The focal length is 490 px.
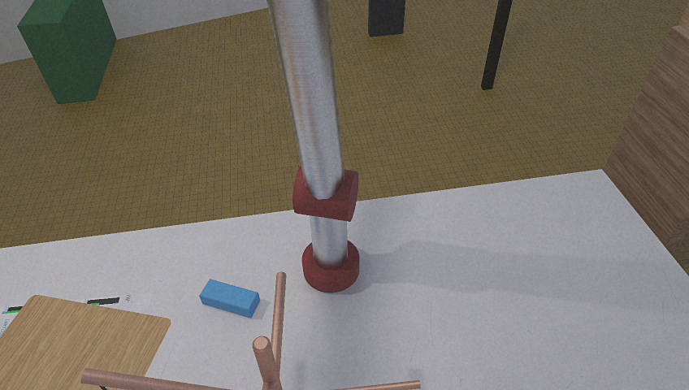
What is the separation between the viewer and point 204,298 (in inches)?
27.45

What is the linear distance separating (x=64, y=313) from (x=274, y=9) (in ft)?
1.869

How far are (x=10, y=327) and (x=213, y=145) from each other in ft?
4.966

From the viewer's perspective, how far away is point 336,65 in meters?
2.611

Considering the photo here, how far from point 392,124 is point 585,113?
2.961ft

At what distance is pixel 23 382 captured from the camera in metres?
0.634

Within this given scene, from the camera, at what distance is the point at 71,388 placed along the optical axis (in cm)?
62.7

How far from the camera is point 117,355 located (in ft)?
2.159

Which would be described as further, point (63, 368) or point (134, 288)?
point (134, 288)

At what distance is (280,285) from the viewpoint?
524 mm

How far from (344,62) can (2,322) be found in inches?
86.02

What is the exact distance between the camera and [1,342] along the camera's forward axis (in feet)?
2.215

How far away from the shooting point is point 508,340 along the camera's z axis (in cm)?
66.4

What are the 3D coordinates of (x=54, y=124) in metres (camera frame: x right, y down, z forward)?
(-1.362, -0.329, 2.280)

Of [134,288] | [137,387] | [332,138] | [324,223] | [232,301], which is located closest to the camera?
[137,387]

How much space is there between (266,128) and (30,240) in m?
1.022

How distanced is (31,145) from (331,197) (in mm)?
2111

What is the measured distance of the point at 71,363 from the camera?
65.1cm

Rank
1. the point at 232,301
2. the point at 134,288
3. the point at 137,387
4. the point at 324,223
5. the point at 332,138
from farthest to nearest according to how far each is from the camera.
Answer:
1. the point at 134,288
2. the point at 232,301
3. the point at 324,223
4. the point at 332,138
5. the point at 137,387

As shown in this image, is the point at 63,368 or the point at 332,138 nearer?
the point at 332,138

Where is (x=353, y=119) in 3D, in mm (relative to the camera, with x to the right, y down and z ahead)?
(44, -354, 2267)

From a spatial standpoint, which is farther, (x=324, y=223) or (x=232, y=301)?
(x=232, y=301)

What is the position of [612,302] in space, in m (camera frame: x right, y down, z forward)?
(0.386, 0.155, 0.702)
